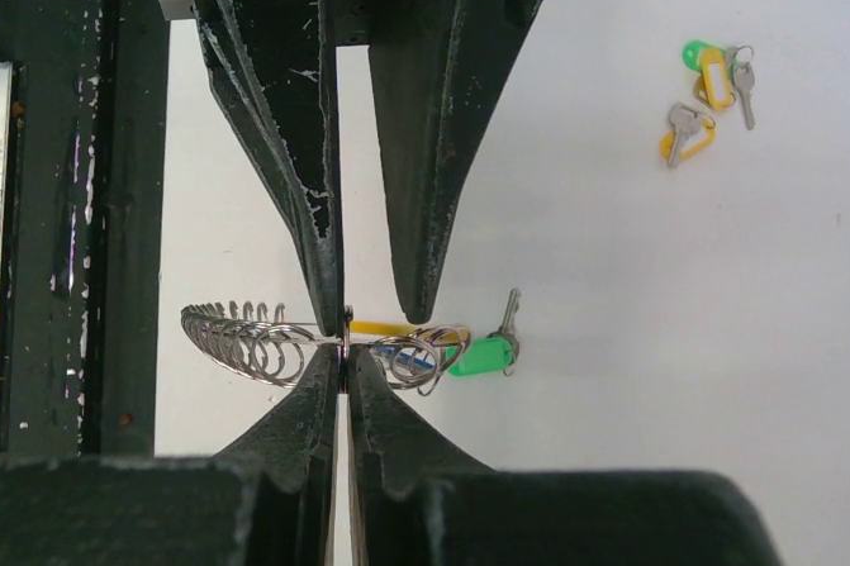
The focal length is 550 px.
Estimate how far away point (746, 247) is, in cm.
41.8
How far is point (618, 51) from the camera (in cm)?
40.7
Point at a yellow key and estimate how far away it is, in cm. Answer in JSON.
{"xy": [712, 58], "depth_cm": 41.4}
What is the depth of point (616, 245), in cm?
39.6
